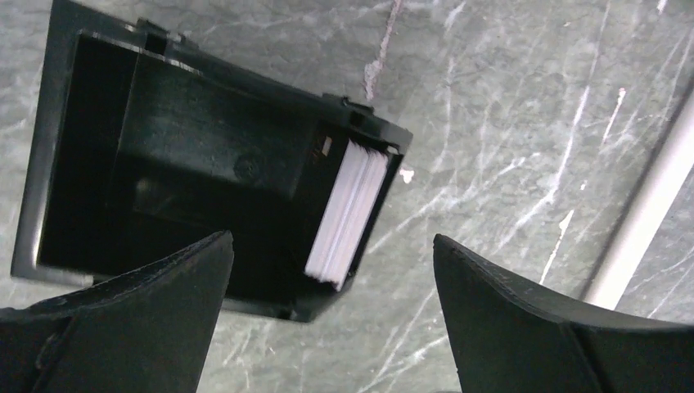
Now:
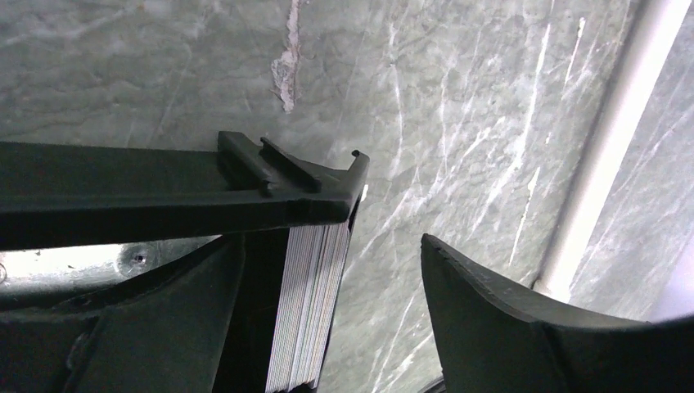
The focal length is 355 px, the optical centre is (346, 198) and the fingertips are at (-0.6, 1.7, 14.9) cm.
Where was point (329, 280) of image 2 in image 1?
[366, 197]
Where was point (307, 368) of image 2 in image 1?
[336, 268]
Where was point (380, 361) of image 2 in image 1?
[394, 340]
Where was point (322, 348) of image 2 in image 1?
[349, 256]
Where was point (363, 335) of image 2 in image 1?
[385, 305]
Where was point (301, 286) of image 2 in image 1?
[349, 188]
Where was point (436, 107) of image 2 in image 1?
[478, 127]
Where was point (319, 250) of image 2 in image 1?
[364, 171]
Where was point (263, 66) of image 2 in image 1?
[360, 66]
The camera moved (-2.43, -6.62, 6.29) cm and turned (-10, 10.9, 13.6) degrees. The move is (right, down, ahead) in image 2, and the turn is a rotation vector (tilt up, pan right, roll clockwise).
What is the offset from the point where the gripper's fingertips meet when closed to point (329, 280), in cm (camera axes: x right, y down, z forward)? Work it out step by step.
In image 1: (366, 197)
Lens distortion: small
Corrected for the turn = (366, 197) rotated by (10, -10.9, -13.6) degrees = (290, 138)
Disparity in y = 138 − 280 = -142 px
Pixels from centre = 138 − 198 = -60 px
Depth = (focal length × move down − pixels from centre × move ahead) ÷ disparity = (355 × (-6.62) − (-60) × 6.29) ÷ (-142) = (-2350.1 − (-377.4)) ÷ (-142) = -1972.7 ÷ (-142) = 13.9 cm
Right of the camera = (x − centre x) × depth ÷ focal length = (329 − 346) × 13.9 ÷ 355 = -0.7 cm
Down from the camera = (y − centre y) × depth ÷ focal length = (280 − 198) × 13.9 ÷ 355 = 3.2 cm
From the fingertips = (right, down, depth) − fingertips = (-0.7, 3.2, 13.9) − (-0.6, 1.7, 14.9) = (-0.1, 1.5, -1.0) cm
If I closed now, would that point be between the fingertips? yes
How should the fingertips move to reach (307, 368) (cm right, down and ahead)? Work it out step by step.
In image 1: (336, 268)
Lens distortion: small
Corrected for the turn = (336, 268) rotated by (10, -10.9, -13.6) degrees = (278, 215)
Disparity in y = 215 − 368 = -153 px
Pixels from centre = 215 − 198 = 17 px
Depth = (focal length × move down − pixels from centre × move ahead) ÷ disparity = (355 × (-6.62) − 17 × 6.29) ÷ (-153) = (-2350.1 − 106.93) ÷ (-153) = -2457.03 ÷ (-153) = 16.1 cm
Right of the camera = (x − centre x) × depth ÷ focal length = (307 − 346) × 16.1 ÷ 355 = -1.8 cm
Down from the camera = (y − centre y) × depth ÷ focal length = (368 − 198) × 16.1 ÷ 355 = 7.7 cm
From the fingertips = (right, down, depth) − fingertips = (-1.8, 7.7, 16.1) − (-0.6, 1.7, 14.9) = (-1.2, 6.0, 1.2) cm
If I closed now, would that point be between the fingertips? no
